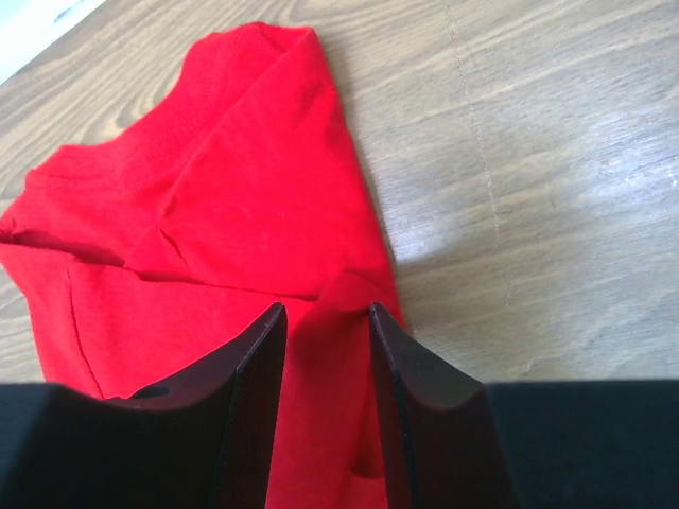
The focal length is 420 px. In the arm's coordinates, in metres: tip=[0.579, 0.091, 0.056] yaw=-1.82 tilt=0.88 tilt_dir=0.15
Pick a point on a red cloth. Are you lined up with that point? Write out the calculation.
Red cloth: pixel (150, 241)
Where the gripper would land if lowered straight down: (350, 301)
Gap right in the image ≈ -0.113 m
Gap up in the image ≈ 0.024 m
Image right, in the arm's axes = (cos(yaw), sin(yaw)) = (cos(-1.82), sin(-1.82)) = (-0.247, -0.969)
Image up, in the arm's axes = (-sin(yaw), cos(yaw)) = (0.969, -0.247)
Move = gap right × image right + gap up × image up = -0.113 × (-0.247, -0.969) + 0.024 × (0.969, -0.247) = (0.051, 0.104) m
New position = tip + move = (0.579, 0.091) + (0.051, 0.104) = (0.630, 0.195) m
Distance to move = √(0.051² + 0.104²) = 0.116 m
Lined up (within 0.02 m)? 0.116 ≥ 0.02, so no
